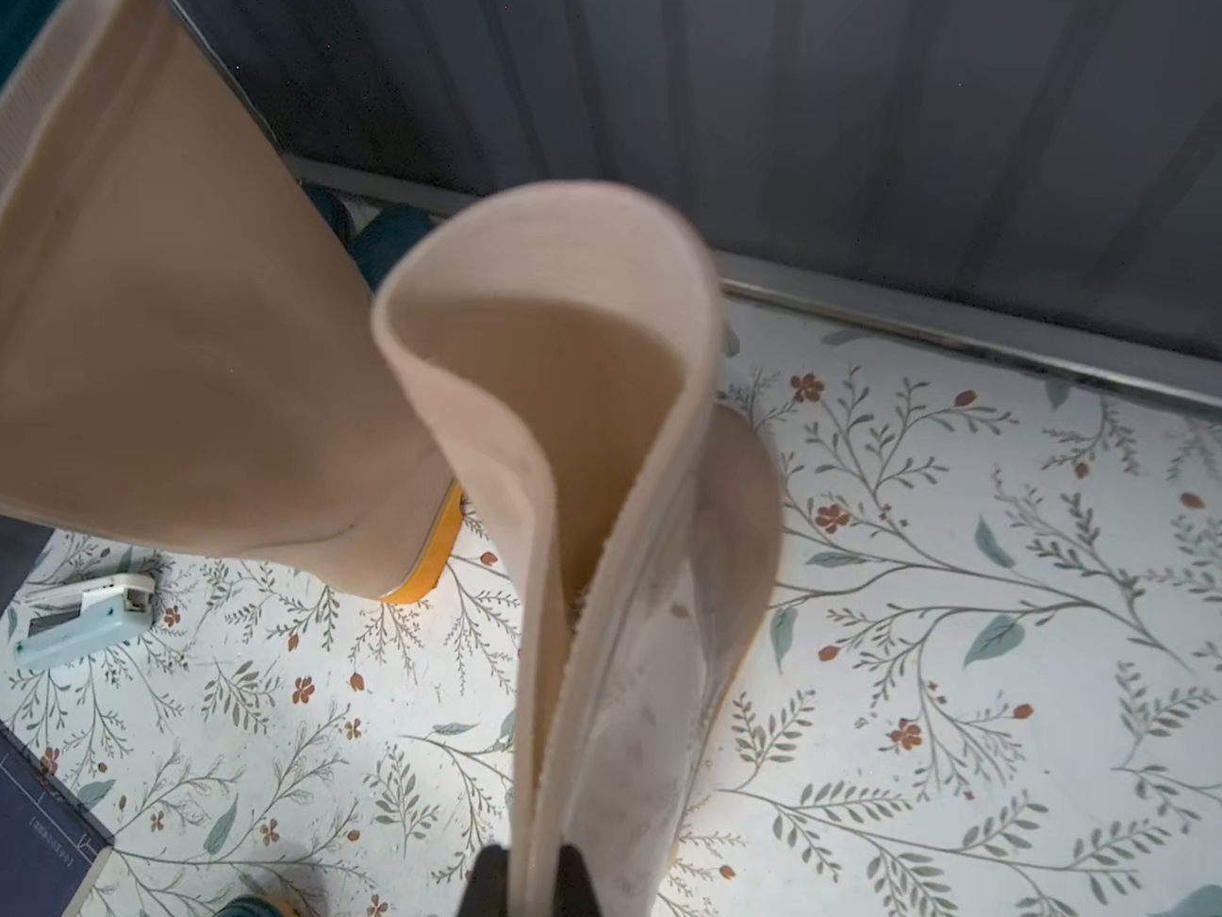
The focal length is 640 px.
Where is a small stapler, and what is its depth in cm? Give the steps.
Pixel: (87, 613)
Opposite edges: (79, 581), (93, 652)
Size in pixels = √((93 - 79)² + (652 - 581)²) = 72 px
Actual size ≈ 4.9 cm
Depth = focal length · actual size / size in pixels = 640 · 4.9 / 72 = 43.6 cm
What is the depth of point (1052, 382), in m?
0.331
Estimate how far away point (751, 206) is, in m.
0.390
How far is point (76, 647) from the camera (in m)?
0.450
